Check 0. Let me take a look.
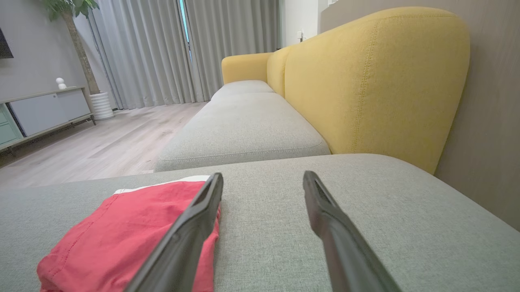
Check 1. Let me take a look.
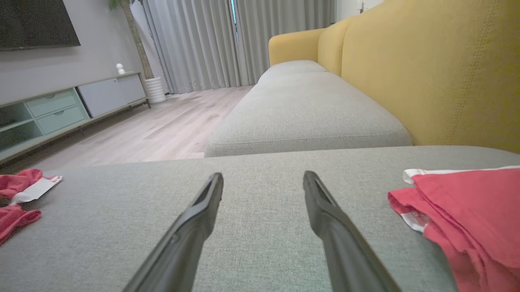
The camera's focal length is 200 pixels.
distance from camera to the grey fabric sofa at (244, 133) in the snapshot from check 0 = 66.3cm
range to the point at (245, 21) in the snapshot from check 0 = 303.9cm
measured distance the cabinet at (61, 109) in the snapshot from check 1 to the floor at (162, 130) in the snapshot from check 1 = 87.7cm
